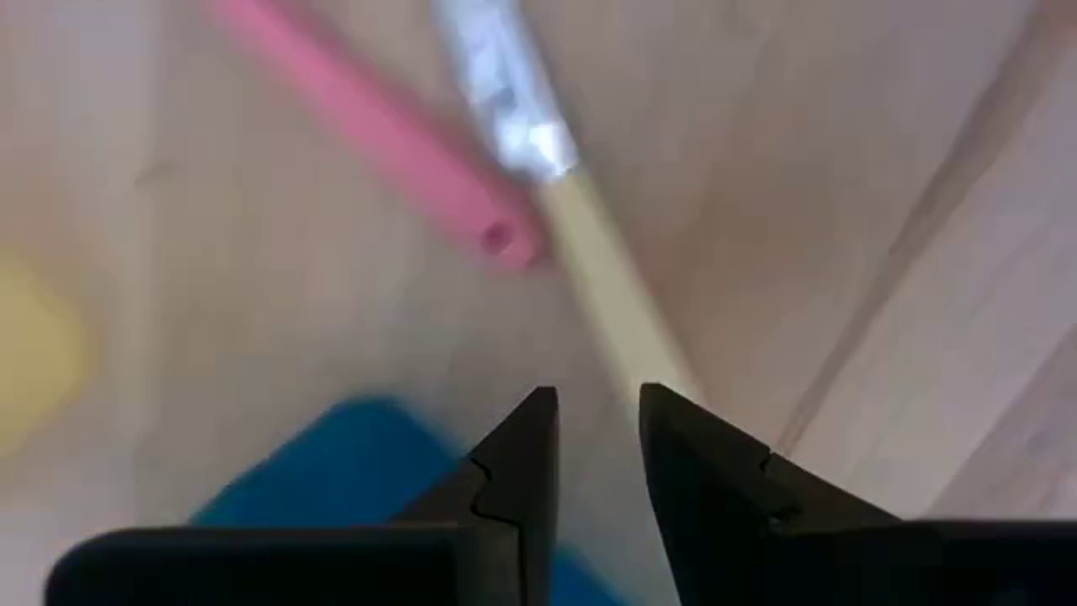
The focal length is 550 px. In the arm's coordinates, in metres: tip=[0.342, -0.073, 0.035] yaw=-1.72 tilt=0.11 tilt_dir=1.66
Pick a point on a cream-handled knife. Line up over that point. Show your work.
Cream-handled knife: pixel (615, 300)
Going straight down, the gripper lands at: (597, 323)
Offset right in the picture ~ 0.004 m
Offset up in the picture ~ 0.007 m
Picture right, in the arm's axes = (cos(yaw), sin(yaw)) = (cos(-1.72), sin(-1.72)) = (-0.149, -0.989)
Picture up, in the arm's axes = (-sin(yaw), cos(yaw)) = (0.989, -0.149)
Move = offset right * picture right + offset up * picture up = 0.004 * (-0.149, -0.989) + 0.007 * (0.989, -0.149) = (0.006, -0.005) m
New position = tip + move = (0.342, -0.073) + (0.006, -0.005) = (0.348, -0.078) m
Length of the move = sqrt(0.006**2 + (-0.005)**2) = 0.008 m
Lined up to begin with (within 0.02 m)? 0.008 < 0.02, so yes
